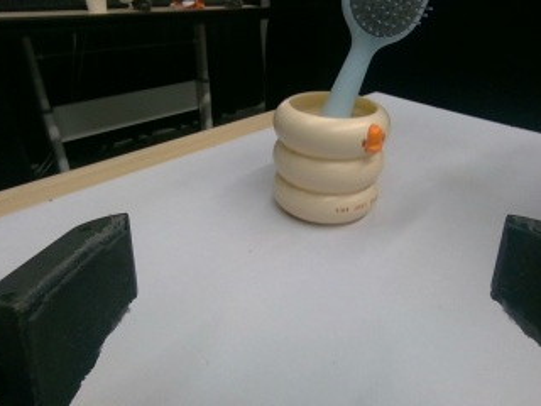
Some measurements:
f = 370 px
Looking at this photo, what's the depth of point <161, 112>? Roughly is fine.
Approximately 1853 millimetres
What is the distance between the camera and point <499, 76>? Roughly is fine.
Approximately 764 millimetres
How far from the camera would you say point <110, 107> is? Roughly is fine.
Approximately 1666 millimetres
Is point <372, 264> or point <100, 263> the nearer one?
Point <100, 263>
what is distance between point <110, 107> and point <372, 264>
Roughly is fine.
Approximately 1658 millimetres
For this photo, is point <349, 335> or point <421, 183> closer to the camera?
Point <349, 335>
